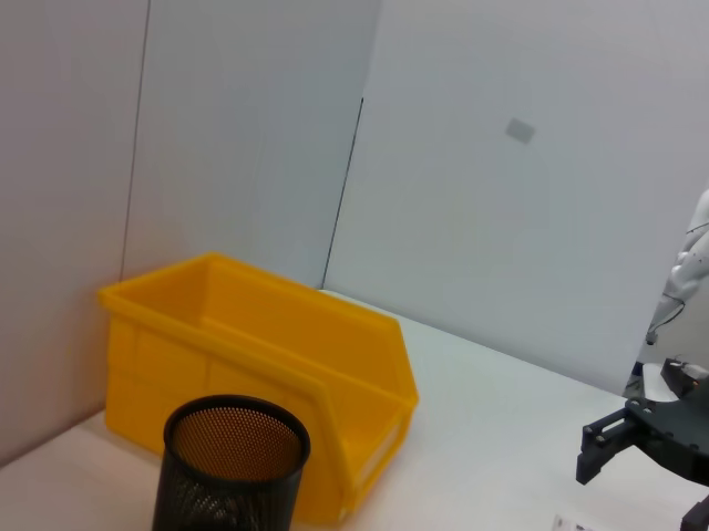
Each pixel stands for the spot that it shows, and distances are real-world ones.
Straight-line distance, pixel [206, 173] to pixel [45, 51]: 19.9 cm.
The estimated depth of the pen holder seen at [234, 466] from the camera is 42.7 cm.
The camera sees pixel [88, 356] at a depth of 52.0 cm.
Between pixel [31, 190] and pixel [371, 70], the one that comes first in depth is pixel [31, 190].
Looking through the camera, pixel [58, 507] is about 44.5 cm away.
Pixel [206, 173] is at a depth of 58.2 cm.
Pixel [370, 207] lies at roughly 86.6 cm from the camera.
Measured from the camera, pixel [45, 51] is 39.5 cm away.
